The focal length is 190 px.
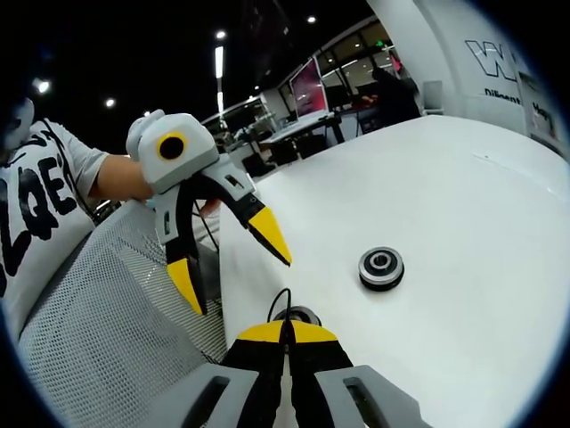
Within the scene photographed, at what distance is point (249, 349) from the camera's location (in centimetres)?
6.8

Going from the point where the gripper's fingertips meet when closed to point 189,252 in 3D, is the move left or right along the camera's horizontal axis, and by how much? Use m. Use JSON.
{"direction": "left", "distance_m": 0.087}

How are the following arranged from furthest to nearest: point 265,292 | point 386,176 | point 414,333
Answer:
point 386,176
point 265,292
point 414,333

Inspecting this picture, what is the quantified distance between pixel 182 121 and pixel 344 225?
22.8 cm

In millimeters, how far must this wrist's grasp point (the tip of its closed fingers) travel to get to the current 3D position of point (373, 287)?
76

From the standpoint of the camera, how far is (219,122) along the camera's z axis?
4.169 m

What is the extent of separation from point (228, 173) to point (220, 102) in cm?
485.4

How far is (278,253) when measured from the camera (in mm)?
147

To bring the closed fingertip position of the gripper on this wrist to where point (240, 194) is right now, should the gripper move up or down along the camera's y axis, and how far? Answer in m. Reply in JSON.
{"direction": "up", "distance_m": 0.089}

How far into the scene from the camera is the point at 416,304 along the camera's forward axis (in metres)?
0.121

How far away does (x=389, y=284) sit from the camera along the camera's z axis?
13.9cm

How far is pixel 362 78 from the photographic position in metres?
2.508

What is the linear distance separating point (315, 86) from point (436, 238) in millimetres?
660

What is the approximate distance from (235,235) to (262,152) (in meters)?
3.451

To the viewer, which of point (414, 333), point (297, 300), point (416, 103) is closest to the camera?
point (414, 333)

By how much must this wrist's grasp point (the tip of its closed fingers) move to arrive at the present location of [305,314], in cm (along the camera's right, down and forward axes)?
(1.1, 1.1, 1.8)

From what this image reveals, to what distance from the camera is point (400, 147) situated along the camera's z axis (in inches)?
16.10

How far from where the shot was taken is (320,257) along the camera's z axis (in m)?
0.217

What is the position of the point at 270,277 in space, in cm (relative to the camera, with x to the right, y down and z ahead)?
(-2.0, 6.2, 22.0)

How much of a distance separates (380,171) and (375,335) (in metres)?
0.315

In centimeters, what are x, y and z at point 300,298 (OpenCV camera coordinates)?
(1.4, 7.3, 18.0)

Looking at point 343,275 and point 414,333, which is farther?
point 343,275

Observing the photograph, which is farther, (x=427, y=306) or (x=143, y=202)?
(x=143, y=202)

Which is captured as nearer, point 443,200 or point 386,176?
point 443,200

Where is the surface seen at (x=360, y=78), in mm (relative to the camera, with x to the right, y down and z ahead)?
(1391, -2820, 2547)

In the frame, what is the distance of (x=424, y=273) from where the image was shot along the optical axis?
0.139 metres

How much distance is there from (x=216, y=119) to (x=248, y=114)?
5.531 feet
